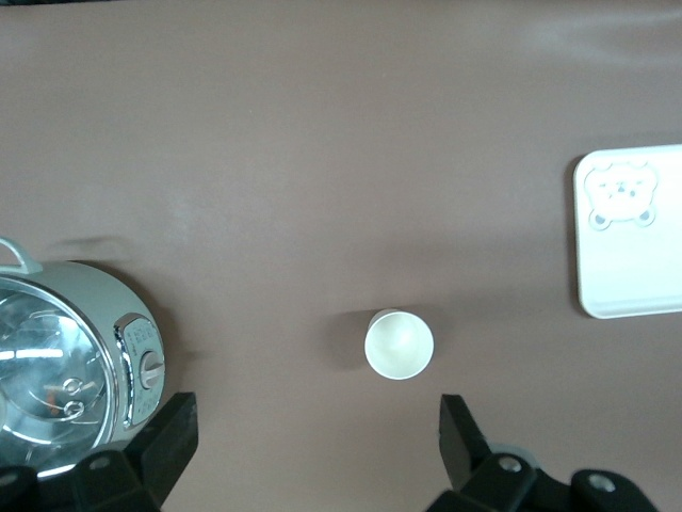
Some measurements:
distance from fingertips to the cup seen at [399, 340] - 33.4 centimeters
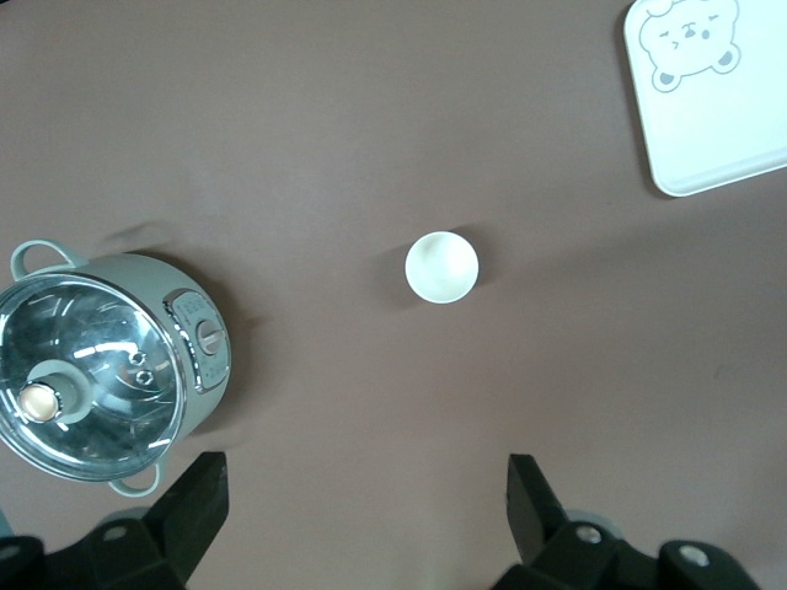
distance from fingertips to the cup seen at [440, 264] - 38.4 centimeters
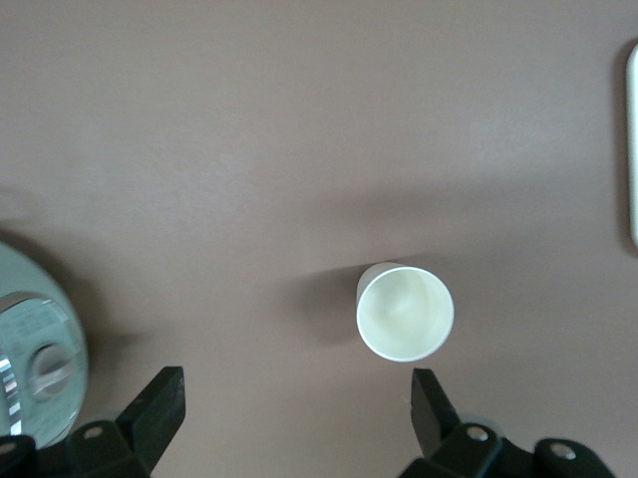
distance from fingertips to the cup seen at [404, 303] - 23.3 centimeters
